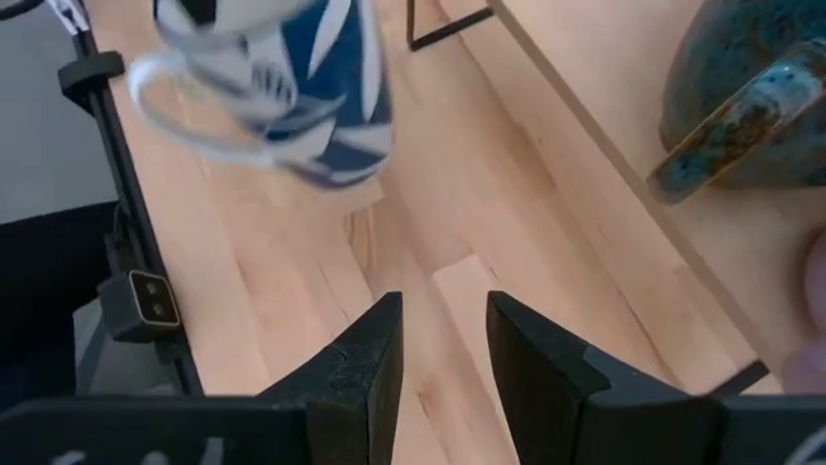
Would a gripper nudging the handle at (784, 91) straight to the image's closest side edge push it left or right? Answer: right
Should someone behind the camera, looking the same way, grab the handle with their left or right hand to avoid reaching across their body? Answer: right
